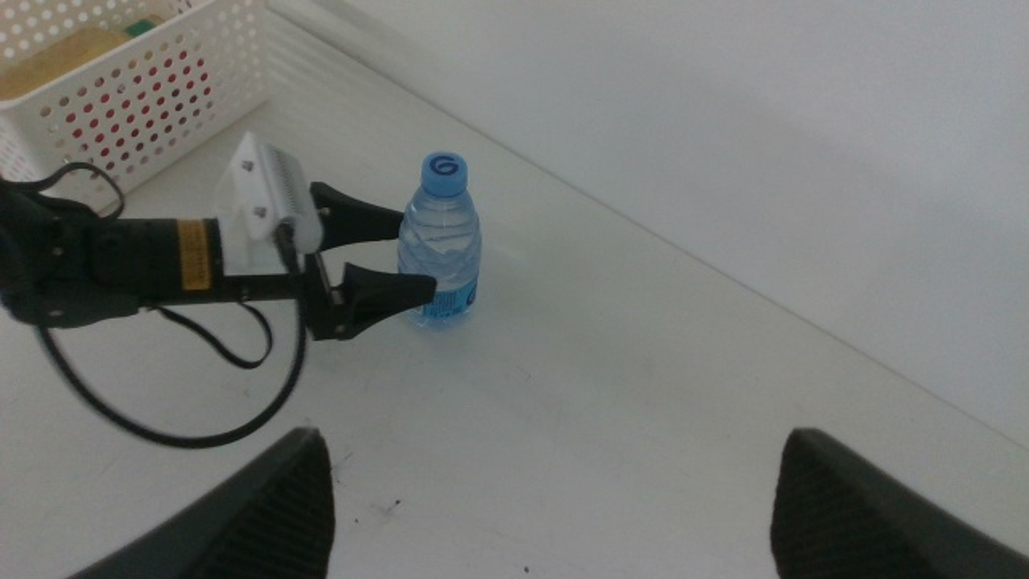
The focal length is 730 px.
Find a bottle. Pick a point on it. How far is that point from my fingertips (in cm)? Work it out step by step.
Where the fingertips would meet: pixel (555, 482), depth ≈ 11.9 cm
Bottle: pixel (442, 242), depth ≈ 53.1 cm
Forward = object depth - fingertip depth = 53.1 - 11.9 = 41.2 cm
Right of the fingertips ≈ -5.9 cm
Down from the fingertips ≈ -6.6 cm
Straight-line distance = √(forward² + right² + down²) = √(41.2² + (-5.9)² + (-6.6)²) = 42.1 cm
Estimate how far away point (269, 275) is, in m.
0.453
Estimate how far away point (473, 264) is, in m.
0.568
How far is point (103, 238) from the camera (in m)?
0.426
